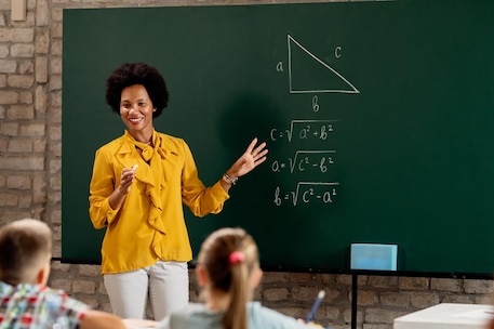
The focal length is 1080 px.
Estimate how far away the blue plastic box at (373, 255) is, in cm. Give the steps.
Edges: (349, 256), (397, 257)
Actual size ≈ 25.2 cm
Apparent size = √((397 - 349)² + (257 - 256)²) = 48 px
Depth = focal length × actual size / apparent size = 1080 × 25.2 / 48 = 567.0 cm
